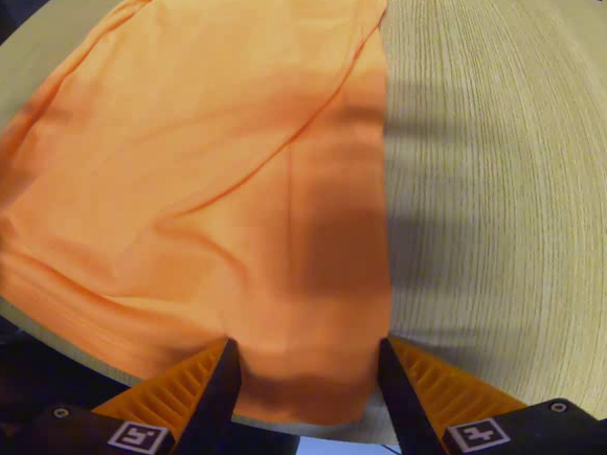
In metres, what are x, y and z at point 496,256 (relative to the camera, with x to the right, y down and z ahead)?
(0.094, 0.017, 0.144)

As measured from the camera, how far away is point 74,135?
187mm

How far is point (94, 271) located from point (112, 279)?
0.045ft

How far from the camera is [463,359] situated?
131 mm

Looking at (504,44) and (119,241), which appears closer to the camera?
(119,241)

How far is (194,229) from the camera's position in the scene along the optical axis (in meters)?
0.157

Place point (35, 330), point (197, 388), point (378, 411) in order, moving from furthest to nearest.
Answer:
1. point (35, 330)
2. point (378, 411)
3. point (197, 388)

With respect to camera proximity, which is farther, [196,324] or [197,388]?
[196,324]

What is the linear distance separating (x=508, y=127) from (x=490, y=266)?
3.87 inches

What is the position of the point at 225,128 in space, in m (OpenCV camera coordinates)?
(-0.044, -0.063, 0.176)

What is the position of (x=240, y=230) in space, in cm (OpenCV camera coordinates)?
(-3.0, 0.2, 15.5)

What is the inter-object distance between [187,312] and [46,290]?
0.098 meters

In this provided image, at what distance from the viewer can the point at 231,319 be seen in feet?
0.467

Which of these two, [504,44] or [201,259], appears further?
[504,44]

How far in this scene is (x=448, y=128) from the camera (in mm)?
170

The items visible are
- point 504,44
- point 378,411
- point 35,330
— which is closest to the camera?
point 378,411

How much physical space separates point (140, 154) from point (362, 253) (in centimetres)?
13.9

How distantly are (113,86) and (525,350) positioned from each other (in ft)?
1.049

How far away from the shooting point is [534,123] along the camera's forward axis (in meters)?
0.166

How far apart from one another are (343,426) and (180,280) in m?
0.111

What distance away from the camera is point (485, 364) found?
0.128 meters

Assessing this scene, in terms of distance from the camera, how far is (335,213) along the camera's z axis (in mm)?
156

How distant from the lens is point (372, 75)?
18.3 centimetres
